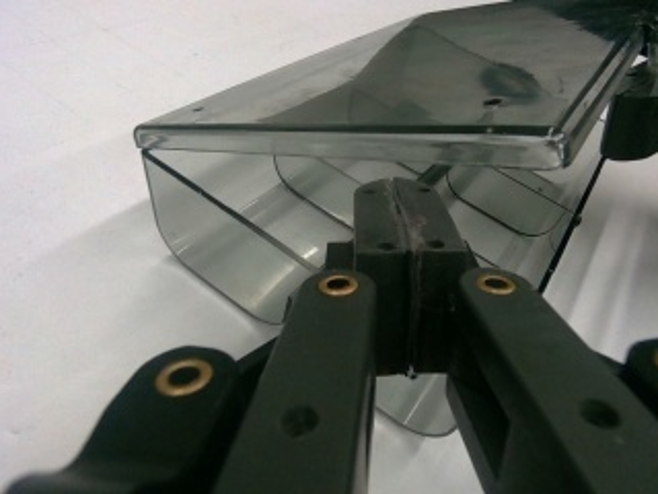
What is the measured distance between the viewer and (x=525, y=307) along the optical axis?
6.9 centimetres

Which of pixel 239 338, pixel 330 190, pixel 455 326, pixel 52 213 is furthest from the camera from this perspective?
pixel 330 190

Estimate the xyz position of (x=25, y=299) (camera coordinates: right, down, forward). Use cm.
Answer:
(-9.6, 1.7, 14.9)

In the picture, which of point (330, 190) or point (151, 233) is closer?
point (151, 233)

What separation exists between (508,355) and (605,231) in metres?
0.213

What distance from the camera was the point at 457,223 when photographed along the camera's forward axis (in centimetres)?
20.6

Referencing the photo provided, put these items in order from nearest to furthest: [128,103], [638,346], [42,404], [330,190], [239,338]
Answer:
[638,346] → [42,404] → [239,338] → [330,190] → [128,103]

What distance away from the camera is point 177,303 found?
0.516ft

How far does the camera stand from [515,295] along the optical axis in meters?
0.072

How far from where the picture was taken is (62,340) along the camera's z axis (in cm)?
14.2

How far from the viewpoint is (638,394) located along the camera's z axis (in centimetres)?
5.6

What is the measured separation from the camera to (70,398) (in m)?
0.131

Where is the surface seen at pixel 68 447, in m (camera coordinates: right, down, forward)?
(-0.068, 0.053, 0.123)

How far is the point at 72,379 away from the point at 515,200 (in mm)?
204

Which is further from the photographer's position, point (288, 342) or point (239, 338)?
point (239, 338)

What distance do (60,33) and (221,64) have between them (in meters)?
0.086

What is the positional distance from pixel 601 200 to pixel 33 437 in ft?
0.920

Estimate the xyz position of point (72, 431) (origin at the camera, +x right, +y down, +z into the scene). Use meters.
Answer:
(-0.069, 0.050, 0.126)

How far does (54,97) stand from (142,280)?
0.393 feet

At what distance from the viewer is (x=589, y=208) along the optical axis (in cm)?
24.0

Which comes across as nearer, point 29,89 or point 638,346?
point 638,346

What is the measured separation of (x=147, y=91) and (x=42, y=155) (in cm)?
6.5

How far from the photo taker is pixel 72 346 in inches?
5.57
